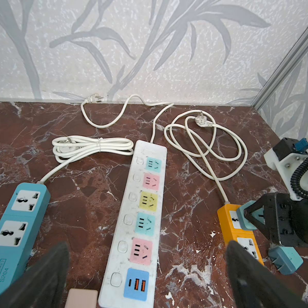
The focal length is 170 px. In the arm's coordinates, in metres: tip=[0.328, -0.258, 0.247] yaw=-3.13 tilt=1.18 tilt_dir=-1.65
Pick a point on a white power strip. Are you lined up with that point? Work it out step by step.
White power strip: at (142, 213)
Spot straight below the gripper: (114, 290)
Gap right in the picture ≈ 0.039 m
Gap up in the picture ≈ 0.109 m
Picture right, in the arm's axes = (cos(yaw), sin(yaw)) = (cos(-3.13), sin(-3.13)) = (-1.000, -0.012)
Picture up, in the arm's axes = (-sin(yaw), cos(yaw)) = (0.012, -1.000)
Move = gap right * picture right + gap up * picture up = 0.039 * (-1.000, -0.012) + 0.109 * (0.012, -1.000) = (-0.038, -0.109) m
New position = tip + move = (0.328, -0.258) + (-0.038, -0.109) = (0.290, -0.367) m
Distance to move = sqrt((-0.038)^2 + (-0.109)^2) = 0.115 m
Lined up (within 0.02 m)? 0.115 >= 0.02, so no
